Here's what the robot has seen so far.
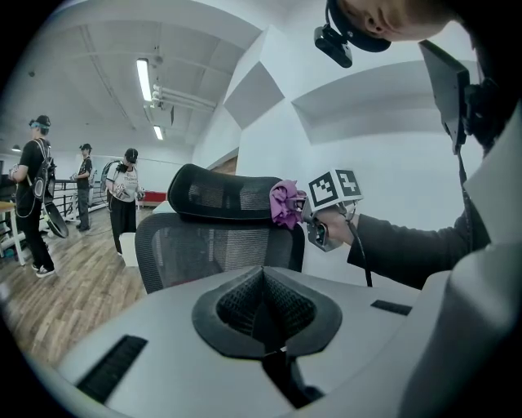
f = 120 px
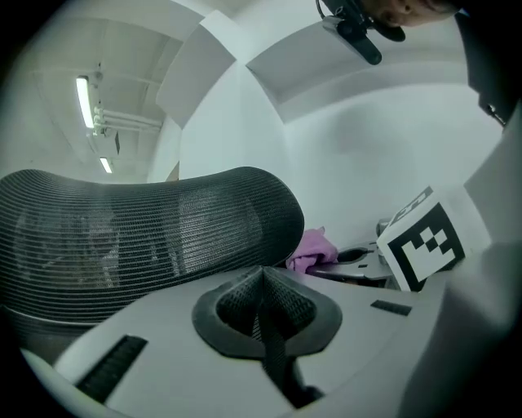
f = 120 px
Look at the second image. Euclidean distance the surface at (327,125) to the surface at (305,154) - 9.9 centimeters
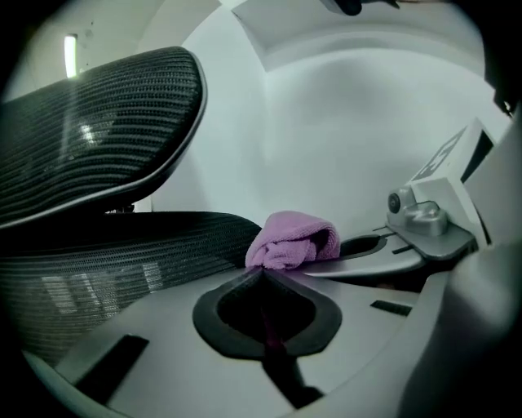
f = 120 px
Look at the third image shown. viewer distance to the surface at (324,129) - 18.2 centimeters
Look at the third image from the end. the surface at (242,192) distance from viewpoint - 39.2 centimeters
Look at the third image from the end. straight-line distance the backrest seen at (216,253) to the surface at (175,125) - 456.4 centimeters
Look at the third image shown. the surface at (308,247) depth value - 10.7 centimeters
